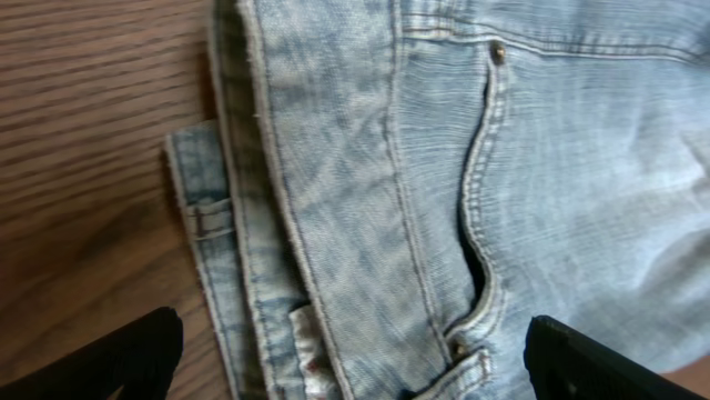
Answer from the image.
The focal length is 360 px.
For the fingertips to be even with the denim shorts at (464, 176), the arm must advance seven centimetres.
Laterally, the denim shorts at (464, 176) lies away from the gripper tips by five centimetres to the right.
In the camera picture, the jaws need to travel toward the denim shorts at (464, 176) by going up.
